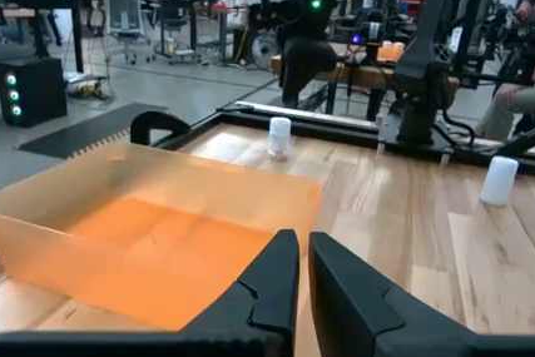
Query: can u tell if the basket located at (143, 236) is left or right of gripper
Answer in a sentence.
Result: Aligning the TCP with the basket located at (143, 236) requires a shift to the left.
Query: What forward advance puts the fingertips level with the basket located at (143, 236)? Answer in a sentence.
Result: Looking down the gripper's axis, the fingertips are behind the basket located at (143, 236) by 11.1 inches.
